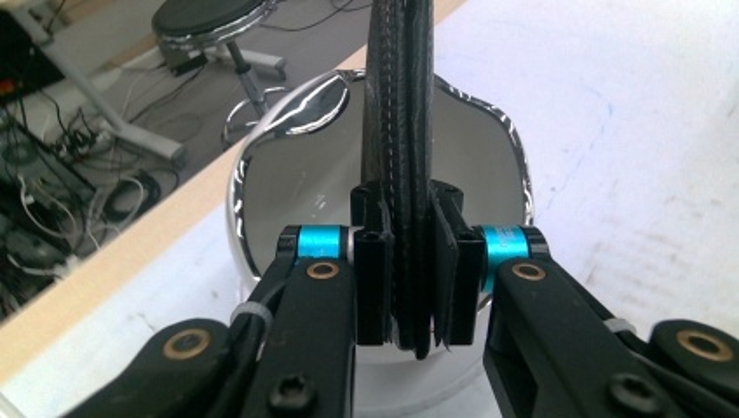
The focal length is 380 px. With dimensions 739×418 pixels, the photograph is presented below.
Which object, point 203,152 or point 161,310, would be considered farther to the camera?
point 203,152

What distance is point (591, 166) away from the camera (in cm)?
25.5

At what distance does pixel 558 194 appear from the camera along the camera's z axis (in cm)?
24.7

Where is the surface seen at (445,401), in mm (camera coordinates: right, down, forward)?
(37, 94, 185)

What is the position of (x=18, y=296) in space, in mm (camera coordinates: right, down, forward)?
(-1049, 263, 1122)

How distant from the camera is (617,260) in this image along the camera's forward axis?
212 mm

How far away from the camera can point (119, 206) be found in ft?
4.296

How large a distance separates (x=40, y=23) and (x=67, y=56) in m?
0.110

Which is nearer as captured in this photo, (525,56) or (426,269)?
(426,269)

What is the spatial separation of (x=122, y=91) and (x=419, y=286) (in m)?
2.171

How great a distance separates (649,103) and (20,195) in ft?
5.054

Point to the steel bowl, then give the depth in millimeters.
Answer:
[262,166], 157 millimeters

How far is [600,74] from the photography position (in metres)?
0.311

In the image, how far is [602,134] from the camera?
10.67 inches

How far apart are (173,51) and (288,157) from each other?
210.7 cm

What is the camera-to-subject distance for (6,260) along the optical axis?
108.0 centimetres

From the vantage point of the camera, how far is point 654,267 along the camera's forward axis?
0.206 meters

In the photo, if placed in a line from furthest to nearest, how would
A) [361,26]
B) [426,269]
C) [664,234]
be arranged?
[361,26]
[664,234]
[426,269]
